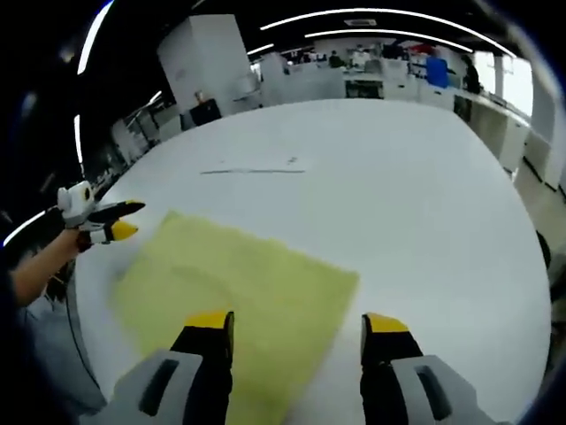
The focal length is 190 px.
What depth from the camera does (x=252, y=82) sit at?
189.6 cm

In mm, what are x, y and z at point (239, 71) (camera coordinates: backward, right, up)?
(-2149, -881, 2530)

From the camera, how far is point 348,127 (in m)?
0.41

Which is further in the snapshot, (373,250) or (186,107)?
(186,107)

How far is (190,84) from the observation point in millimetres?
1907

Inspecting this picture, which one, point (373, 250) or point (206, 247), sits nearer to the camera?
point (373, 250)

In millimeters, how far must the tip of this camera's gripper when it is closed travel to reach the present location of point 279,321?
44

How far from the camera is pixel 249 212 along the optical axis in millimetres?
266

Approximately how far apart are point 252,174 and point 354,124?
299 mm

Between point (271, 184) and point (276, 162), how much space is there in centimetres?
7.4

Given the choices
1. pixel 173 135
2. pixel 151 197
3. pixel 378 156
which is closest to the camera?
pixel 378 156

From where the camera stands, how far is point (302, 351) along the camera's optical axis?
0.430 ft

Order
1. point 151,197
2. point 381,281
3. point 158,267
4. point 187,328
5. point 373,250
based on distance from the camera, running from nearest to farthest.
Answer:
point 187,328 < point 381,281 < point 373,250 < point 158,267 < point 151,197

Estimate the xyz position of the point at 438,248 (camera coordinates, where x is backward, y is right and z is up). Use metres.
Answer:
(-0.159, 0.156, -0.022)

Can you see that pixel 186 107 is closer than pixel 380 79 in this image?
No

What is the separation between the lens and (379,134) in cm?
35.6

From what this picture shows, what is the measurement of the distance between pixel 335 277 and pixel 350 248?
0.04 metres

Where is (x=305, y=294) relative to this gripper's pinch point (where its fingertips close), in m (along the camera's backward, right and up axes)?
(-0.038, 0.000, -0.006)

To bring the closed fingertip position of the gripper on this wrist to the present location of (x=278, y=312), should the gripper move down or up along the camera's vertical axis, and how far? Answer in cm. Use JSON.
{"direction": "down", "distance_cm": 2.1}

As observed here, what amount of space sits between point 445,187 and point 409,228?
0.389 feet

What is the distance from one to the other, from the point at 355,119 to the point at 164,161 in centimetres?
81.4

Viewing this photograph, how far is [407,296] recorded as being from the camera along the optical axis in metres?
0.14

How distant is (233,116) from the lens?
911 millimetres

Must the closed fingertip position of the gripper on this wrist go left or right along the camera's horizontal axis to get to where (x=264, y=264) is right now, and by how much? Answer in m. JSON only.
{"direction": "left", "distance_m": 0.042}

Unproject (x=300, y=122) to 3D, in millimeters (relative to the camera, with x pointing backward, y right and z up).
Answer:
(-504, 20, 318)

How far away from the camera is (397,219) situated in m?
0.20

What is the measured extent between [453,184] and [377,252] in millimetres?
192
